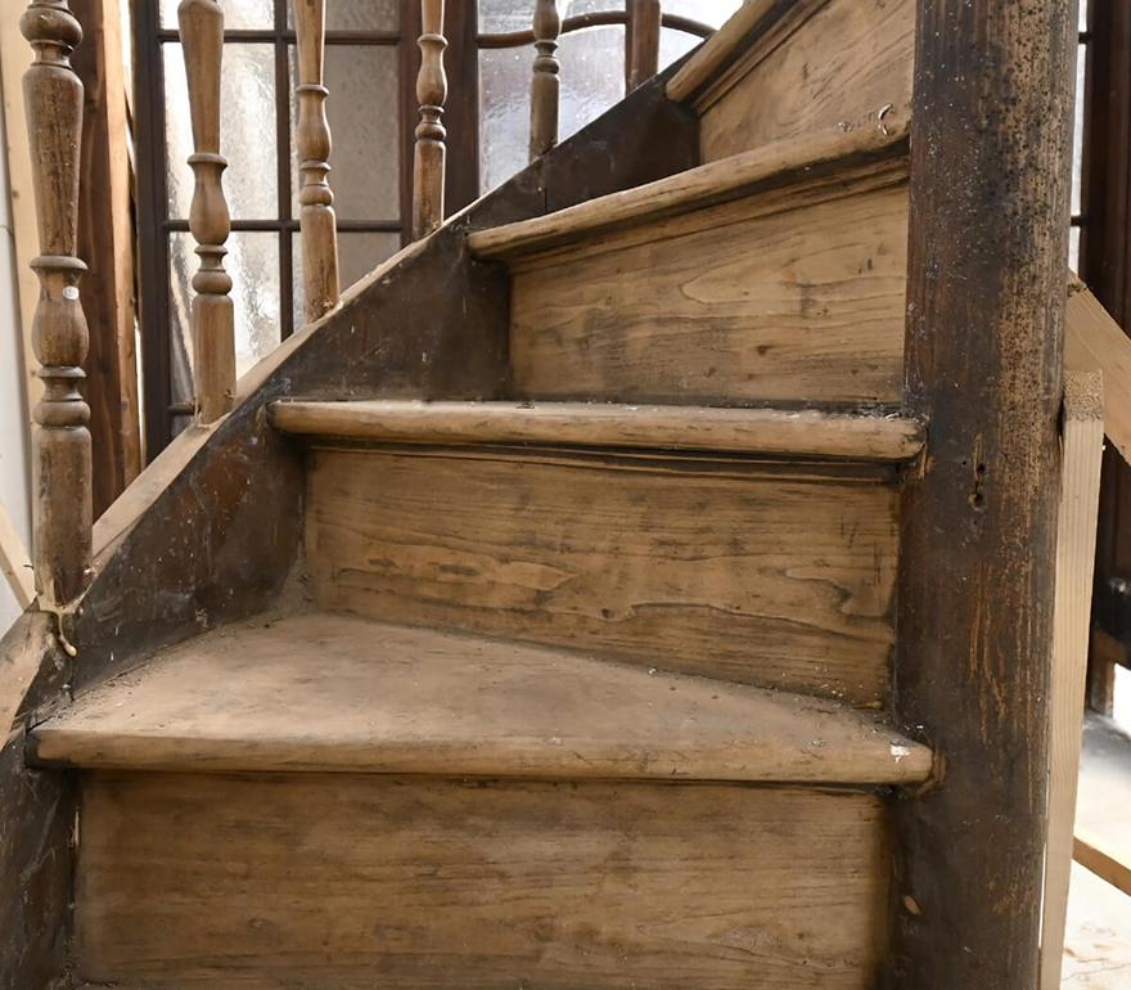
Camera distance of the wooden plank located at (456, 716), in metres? 1.315 metres
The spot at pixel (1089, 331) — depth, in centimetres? 145.9 centimetres
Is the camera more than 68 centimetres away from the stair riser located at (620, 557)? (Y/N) Y
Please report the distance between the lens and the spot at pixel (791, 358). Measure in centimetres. 145.9 centimetres
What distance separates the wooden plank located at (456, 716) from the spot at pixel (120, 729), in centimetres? 29.3 centimetres
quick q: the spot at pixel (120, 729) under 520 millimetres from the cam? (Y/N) N
